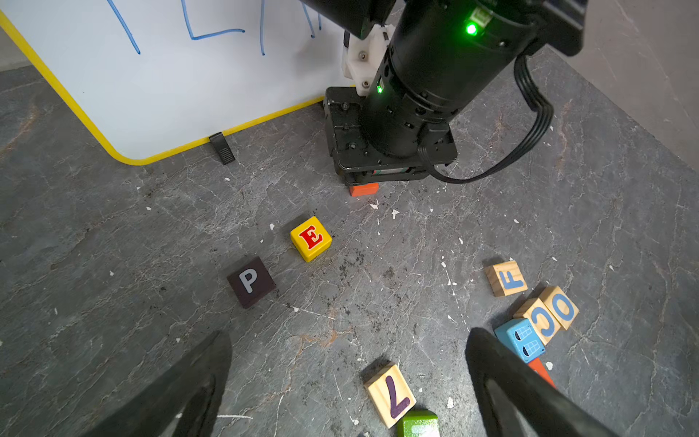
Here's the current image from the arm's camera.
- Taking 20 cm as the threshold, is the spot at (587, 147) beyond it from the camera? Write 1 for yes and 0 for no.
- 1
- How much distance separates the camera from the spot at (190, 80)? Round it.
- About 22 cm.
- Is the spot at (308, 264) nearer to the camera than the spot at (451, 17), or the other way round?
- The spot at (451, 17).
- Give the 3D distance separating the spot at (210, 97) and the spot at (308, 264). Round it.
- About 18 cm.
